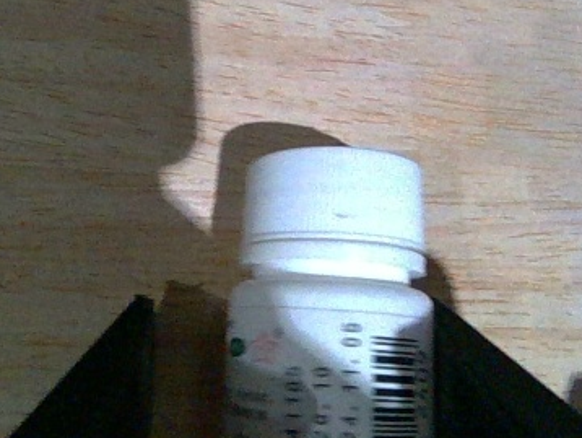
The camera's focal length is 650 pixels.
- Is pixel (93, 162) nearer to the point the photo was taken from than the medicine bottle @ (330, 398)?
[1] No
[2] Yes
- [1] No
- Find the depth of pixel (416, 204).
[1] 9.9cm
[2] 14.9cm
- [1] 9.9cm
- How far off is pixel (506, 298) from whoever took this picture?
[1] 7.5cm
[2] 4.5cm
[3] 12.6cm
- [3] 12.6cm
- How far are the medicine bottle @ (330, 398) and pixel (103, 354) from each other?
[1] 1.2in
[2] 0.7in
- [1] 1.2in
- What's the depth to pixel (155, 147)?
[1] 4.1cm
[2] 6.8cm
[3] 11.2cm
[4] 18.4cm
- [3] 11.2cm
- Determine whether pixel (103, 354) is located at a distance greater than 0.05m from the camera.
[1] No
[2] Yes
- [2] Yes
